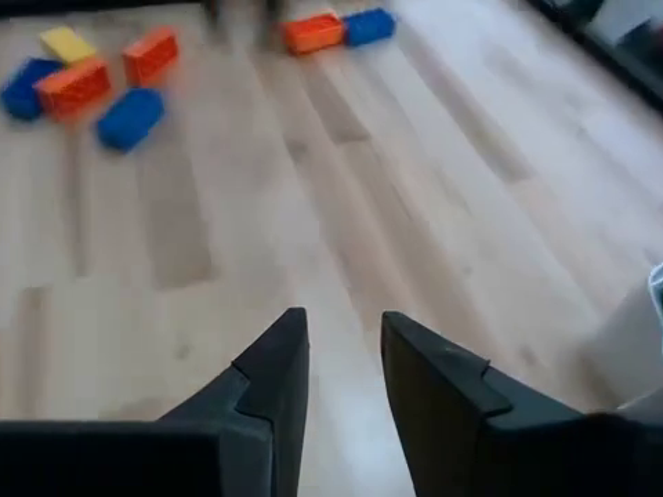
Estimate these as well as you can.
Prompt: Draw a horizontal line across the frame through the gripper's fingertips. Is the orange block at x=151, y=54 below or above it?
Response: The orange block at x=151, y=54 appears above the gripper's fingertips in the frame.

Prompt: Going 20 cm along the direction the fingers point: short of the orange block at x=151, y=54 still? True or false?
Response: true

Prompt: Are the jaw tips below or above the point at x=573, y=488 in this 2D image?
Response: The jaw tips appear above the point at x=573, y=488 in the 2D image.

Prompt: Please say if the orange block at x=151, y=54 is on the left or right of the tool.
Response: It's left for the orange block at x=151, y=54.

